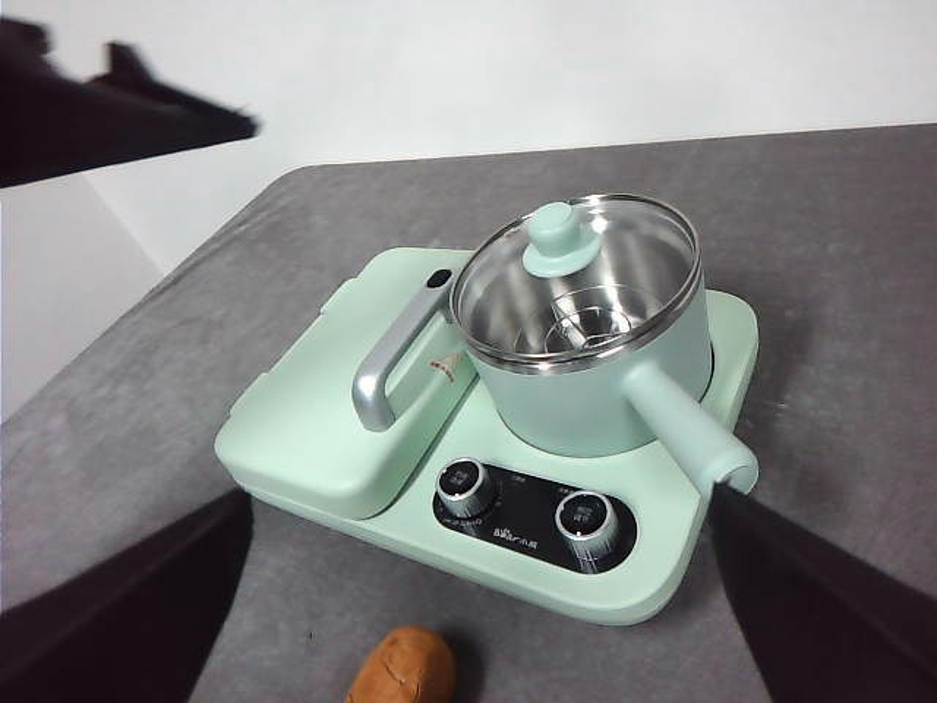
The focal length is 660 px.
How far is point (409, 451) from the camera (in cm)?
44.8
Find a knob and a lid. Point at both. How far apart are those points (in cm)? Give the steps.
Knob: at (587, 523), depth ≈ 36.4 cm
Lid: at (587, 277), depth ≈ 41.5 cm
Gap across the image ≈ 14.2 cm
Depth gap = 41.5 - 36.4 = 5.1 cm
Distance = sqrt(gap across the image^2 + depth gap^2) = sqrt(14.2^2 + 5.1^2) = 15.1 cm
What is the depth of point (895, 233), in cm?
54.3
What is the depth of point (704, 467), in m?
0.311
